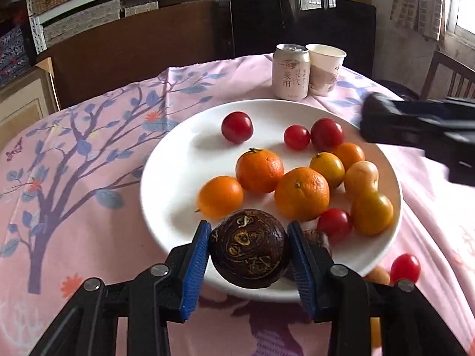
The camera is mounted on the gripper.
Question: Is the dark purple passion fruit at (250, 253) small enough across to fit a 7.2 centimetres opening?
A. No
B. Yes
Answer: B

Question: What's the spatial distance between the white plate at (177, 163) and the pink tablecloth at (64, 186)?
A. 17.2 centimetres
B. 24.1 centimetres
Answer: A

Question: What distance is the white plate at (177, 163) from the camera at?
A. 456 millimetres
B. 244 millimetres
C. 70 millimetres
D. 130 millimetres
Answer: B

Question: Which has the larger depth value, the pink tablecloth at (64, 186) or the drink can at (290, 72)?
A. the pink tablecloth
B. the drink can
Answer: B

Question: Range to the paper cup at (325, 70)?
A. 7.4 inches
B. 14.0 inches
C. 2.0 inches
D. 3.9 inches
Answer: B

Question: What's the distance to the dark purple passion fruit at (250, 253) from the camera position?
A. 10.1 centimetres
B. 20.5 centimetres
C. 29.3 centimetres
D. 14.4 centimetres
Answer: A

